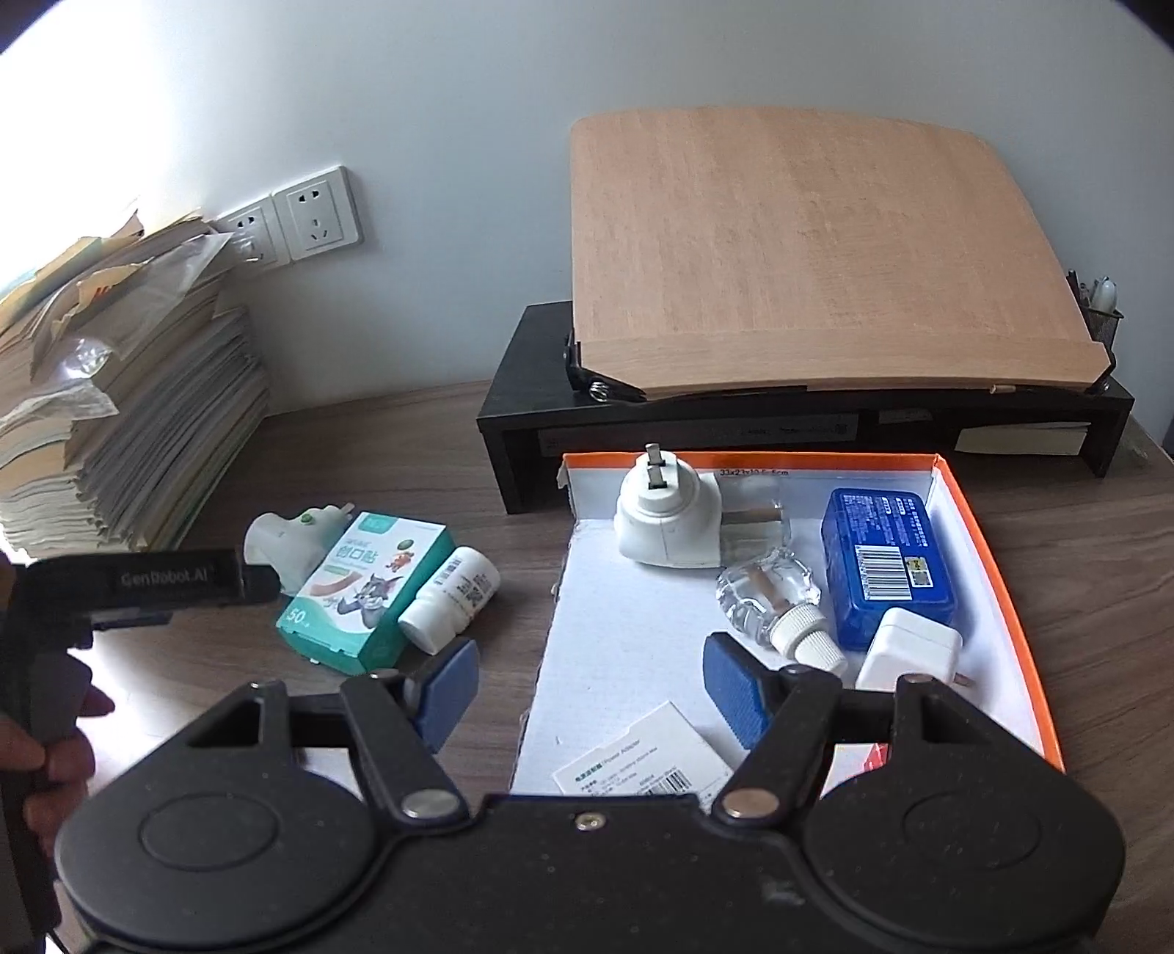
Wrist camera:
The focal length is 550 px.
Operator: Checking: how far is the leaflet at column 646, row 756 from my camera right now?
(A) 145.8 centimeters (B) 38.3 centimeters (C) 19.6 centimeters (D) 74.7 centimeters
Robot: C
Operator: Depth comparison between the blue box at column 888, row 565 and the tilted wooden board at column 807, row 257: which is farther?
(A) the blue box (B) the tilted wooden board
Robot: B
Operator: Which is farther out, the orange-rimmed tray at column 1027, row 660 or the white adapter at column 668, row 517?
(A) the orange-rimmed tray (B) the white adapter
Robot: B
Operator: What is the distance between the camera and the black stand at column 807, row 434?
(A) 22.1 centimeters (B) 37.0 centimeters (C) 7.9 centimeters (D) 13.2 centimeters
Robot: B
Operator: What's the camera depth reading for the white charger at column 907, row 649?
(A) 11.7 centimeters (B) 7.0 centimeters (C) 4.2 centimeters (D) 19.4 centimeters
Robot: D
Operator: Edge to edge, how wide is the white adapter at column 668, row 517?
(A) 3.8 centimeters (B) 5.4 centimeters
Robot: B
